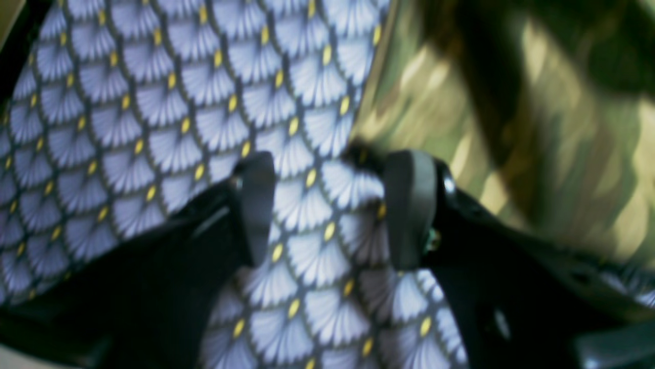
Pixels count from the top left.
Of the two, the point at (465, 165) and the point at (234, 19), the one nearest the camera is the point at (465, 165).
